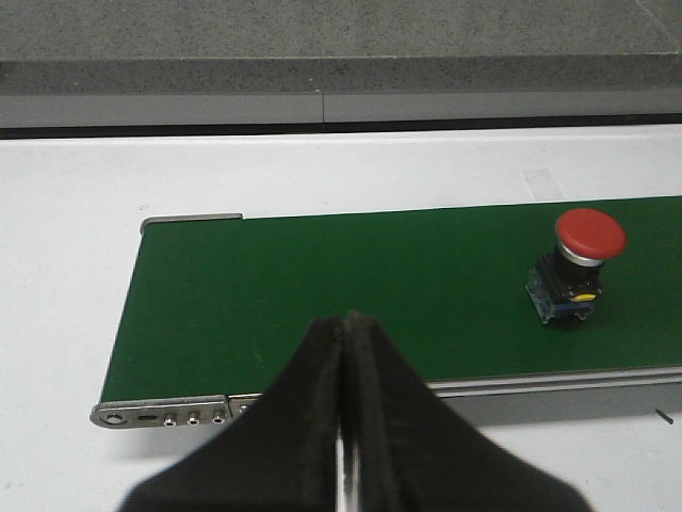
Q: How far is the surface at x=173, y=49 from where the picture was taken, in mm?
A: The depth is 537 mm.
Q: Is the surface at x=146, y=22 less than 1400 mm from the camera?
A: yes
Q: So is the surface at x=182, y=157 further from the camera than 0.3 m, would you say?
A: yes
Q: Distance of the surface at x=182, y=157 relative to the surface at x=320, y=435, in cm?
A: Looks like 53.8 cm.
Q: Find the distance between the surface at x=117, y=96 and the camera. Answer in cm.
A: It's about 56.1 cm away.
